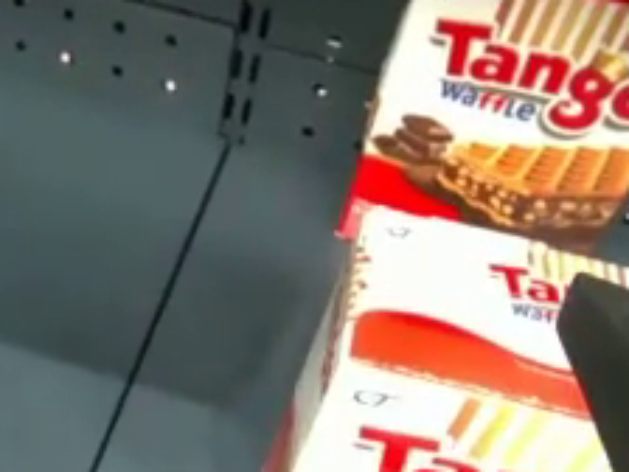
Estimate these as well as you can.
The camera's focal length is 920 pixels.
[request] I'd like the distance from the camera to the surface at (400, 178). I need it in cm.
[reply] Its depth is about 39.0 cm.
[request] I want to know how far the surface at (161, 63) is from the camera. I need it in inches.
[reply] Close to 17.2 in.
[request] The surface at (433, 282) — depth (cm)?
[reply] It's roughly 21.0 cm from the lens.
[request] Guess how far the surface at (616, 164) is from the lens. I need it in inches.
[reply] It's 14.4 in away.
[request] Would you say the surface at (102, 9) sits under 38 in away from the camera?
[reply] Yes
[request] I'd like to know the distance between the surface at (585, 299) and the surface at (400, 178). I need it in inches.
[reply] I get 10.5 in.
